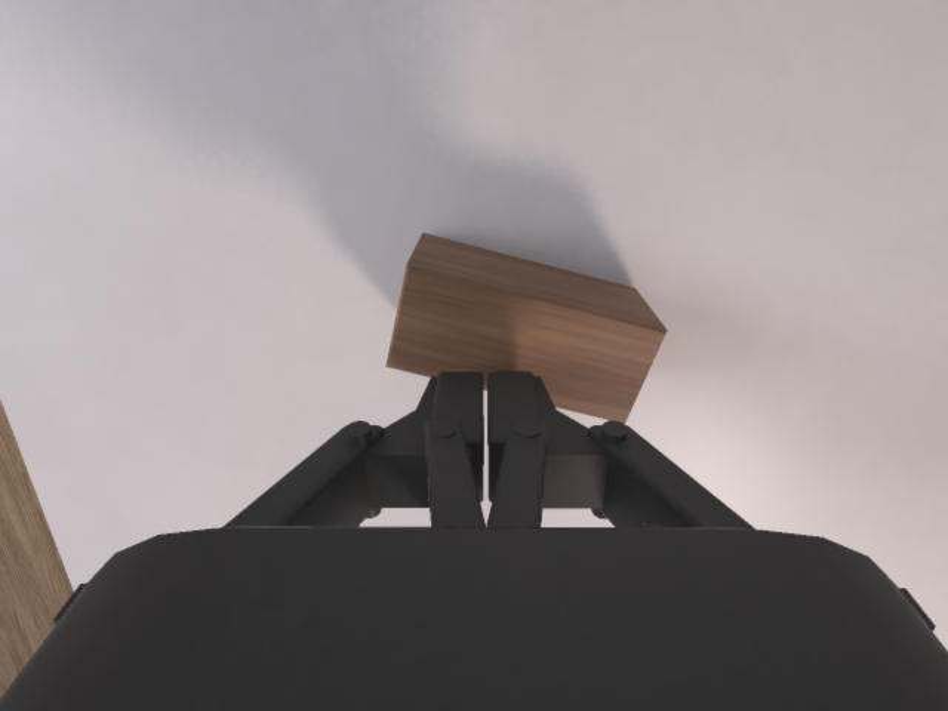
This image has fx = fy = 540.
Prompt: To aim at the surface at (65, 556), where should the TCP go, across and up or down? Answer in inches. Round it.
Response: 6 inches to the left, then 4 inches down.

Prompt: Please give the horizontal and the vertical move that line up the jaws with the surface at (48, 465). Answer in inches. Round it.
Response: 6 inches to the left, then 2 inches down.

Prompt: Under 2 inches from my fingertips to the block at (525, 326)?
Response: Yes.

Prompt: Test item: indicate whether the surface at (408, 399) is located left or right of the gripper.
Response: Left.

